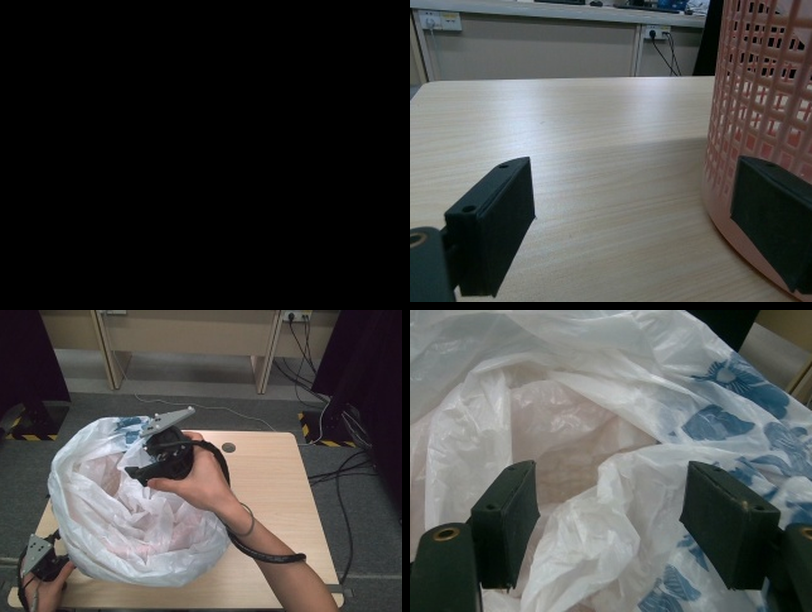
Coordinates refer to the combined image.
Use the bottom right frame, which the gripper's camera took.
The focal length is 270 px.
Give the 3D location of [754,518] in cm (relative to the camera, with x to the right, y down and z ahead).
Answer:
(3.6, 1.4, 7.2)

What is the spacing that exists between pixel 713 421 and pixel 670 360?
0.049 metres

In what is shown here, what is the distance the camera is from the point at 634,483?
0.187 meters

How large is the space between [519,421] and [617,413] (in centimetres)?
6.9

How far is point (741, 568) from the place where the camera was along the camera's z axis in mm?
77

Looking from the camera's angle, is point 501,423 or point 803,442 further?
point 803,442

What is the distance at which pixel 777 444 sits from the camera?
0.171 m

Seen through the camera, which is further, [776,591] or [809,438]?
[809,438]

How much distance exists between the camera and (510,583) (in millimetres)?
72

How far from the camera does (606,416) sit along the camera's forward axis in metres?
0.207

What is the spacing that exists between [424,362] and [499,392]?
0.155 feet

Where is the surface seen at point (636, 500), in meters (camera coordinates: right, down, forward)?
(0.017, 0.027, 0.189)

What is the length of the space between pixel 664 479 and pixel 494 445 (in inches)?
4.40

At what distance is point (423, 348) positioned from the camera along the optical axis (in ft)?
0.504

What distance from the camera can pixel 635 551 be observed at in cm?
16.2

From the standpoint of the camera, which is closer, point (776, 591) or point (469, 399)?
point (776, 591)

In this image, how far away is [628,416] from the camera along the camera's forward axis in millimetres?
189
